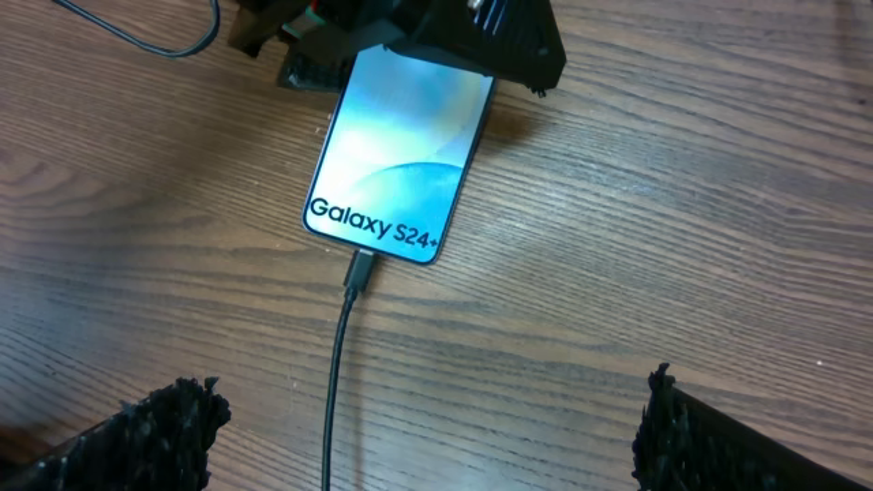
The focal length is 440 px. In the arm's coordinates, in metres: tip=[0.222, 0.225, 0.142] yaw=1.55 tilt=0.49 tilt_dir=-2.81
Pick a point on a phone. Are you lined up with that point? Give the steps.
Phone: pixel (407, 123)
Going straight down, the gripper lands at: (482, 315)
Error right in the picture ≈ -0.039 m
Error up in the picture ≈ 0.103 m
Picture right, in the arm's axes = (cos(yaw), sin(yaw)) = (cos(1.55), sin(1.55)) = (0.021, 1.000)
Picture up, in the arm's axes = (-sin(yaw), cos(yaw)) = (-1.000, 0.021)
Move = error right × picture right + error up × picture up = -0.039 × (0.021, 1.000) + 0.103 × (-1.000, 0.021) = (-0.104, -0.037) m
Target = tip + move = (0.222, 0.225) + (-0.104, -0.037) = (0.118, 0.188) m
Distance to move = √((-0.104)² + (-0.037)²) = 0.110 m
Lined up (within 0.02 m)? 0.110 ≥ 0.02, so no
